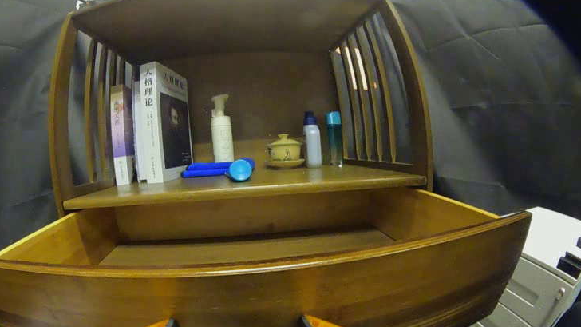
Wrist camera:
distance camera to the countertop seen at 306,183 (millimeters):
329
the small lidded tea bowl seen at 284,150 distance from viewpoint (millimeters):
553
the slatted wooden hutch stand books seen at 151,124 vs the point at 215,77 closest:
slatted wooden hutch stand books seen at 151,124
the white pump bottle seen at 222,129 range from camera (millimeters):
545
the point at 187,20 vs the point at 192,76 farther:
point at 192,76
